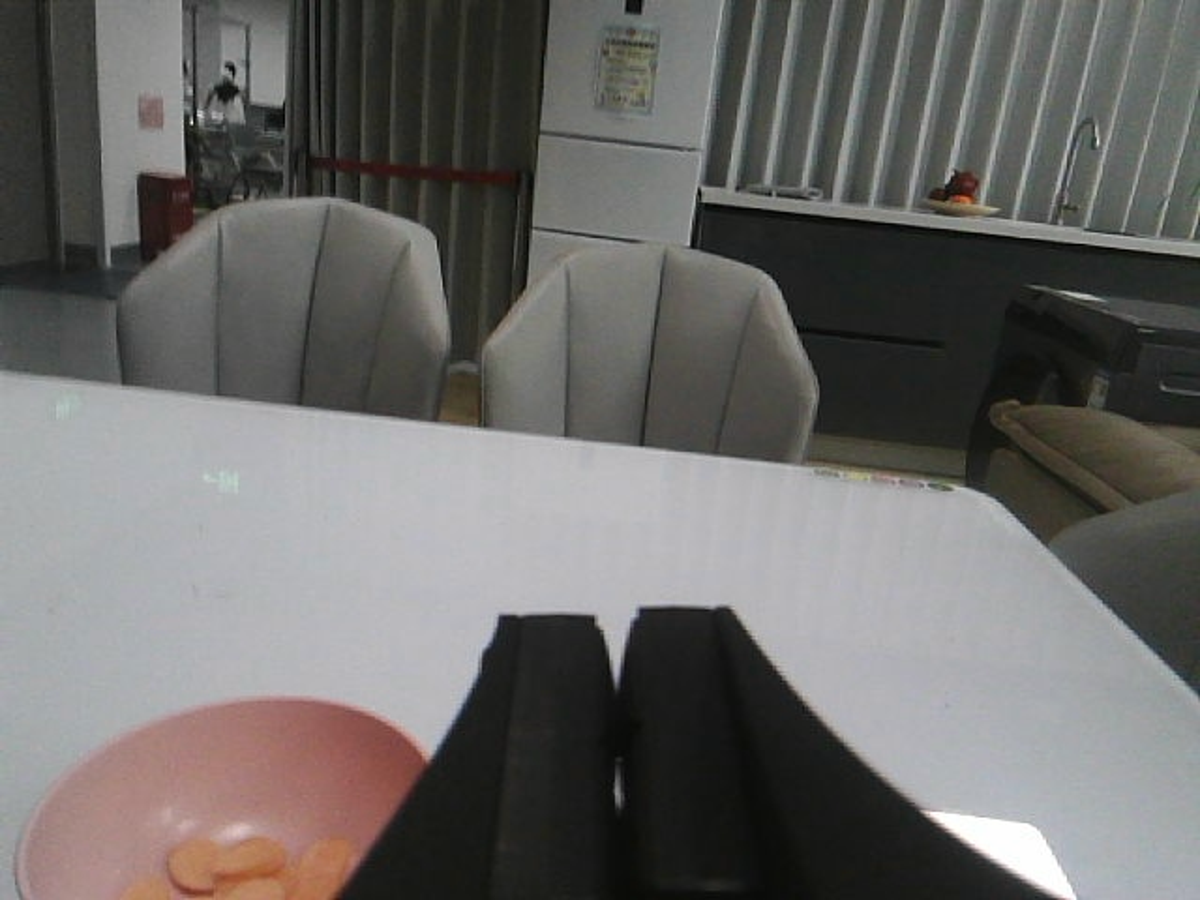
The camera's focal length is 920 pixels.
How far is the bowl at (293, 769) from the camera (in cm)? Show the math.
Actual size ≈ 5.3 cm
Edges: (200, 707), (225, 841)
Size in pixels = sqrt((225 - 200)^2 + (841 - 707)^2) = 136 px
Depth = focal length * actual size / size in pixels = 920 * 5.3 / 136 = 35.9 cm
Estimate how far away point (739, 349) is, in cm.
133.8
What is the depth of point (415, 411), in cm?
133.3
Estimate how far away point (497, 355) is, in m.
1.29
